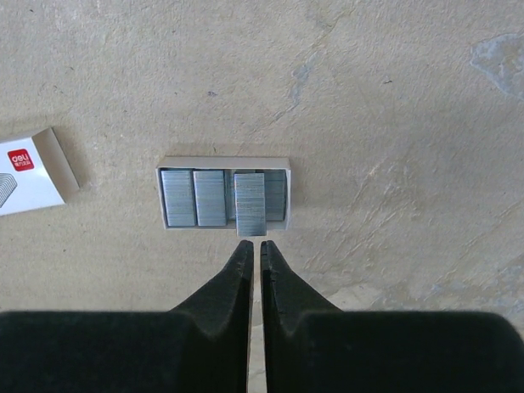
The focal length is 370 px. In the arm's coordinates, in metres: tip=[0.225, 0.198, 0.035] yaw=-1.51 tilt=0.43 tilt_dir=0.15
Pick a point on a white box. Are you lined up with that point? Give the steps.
White box: at (2, 177)
Where the gripper would land: (259, 224)
Gap right in the picture ≈ -0.105 m
Gap up in the picture ≈ 0.026 m
Picture right, in the arm's axes = (cos(yaw), sin(yaw)) = (cos(-1.51), sin(-1.51)) = (0.061, -0.998)
Picture up, in the arm's axes = (-sin(yaw), cos(yaw)) = (0.998, 0.061)
Move = gap right × picture right + gap up × picture up = -0.105 × (0.061, -0.998) + 0.026 × (0.998, 0.061) = (0.020, 0.106) m
Target = tip + move = (0.225, 0.198) + (0.020, 0.106) = (0.245, 0.304) m
Distance to move = √(0.020² + 0.106²) = 0.108 m
Lined up (within 0.02 m)? 0.108 ≥ 0.02, so no
